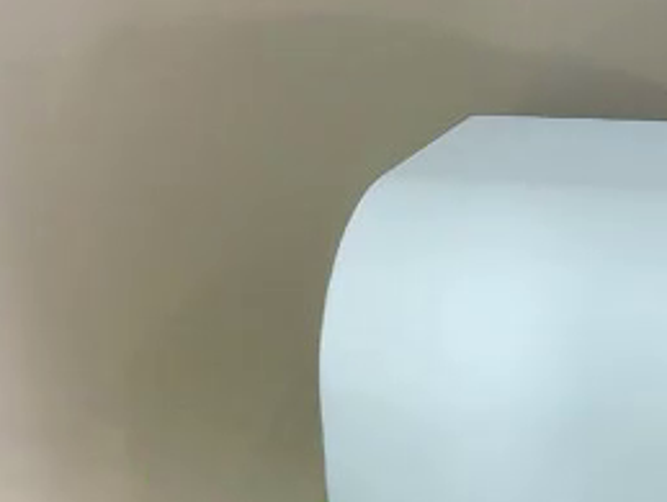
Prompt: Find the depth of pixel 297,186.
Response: approx. 16.5 cm

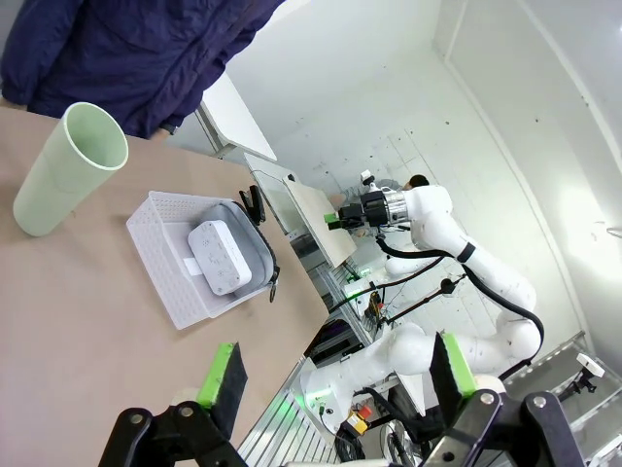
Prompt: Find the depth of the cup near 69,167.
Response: approx. 26.5 cm

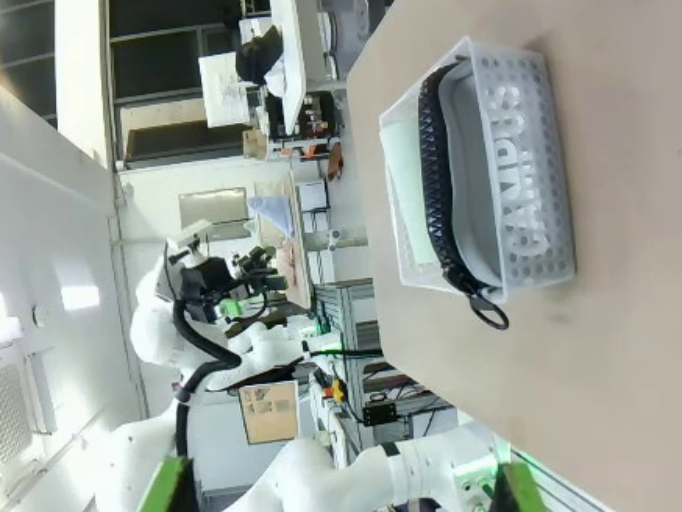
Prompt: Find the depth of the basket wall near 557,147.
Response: approx. 45.2 cm

